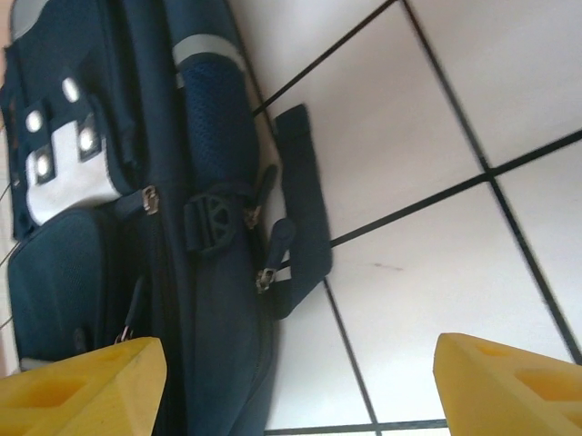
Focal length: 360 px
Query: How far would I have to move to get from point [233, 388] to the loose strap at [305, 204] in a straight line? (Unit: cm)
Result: 11.1 centimeters or so.
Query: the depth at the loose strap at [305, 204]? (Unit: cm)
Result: The loose strap at [305, 204] sits about 21.3 centimeters away.
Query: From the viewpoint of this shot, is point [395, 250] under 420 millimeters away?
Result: Yes.
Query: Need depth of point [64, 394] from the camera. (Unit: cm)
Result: Point [64, 394] sits about 7.2 centimeters away.
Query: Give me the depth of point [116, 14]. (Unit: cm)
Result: Point [116, 14] sits about 22.2 centimeters away.
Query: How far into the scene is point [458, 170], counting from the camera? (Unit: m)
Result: It's 0.162 meters away.
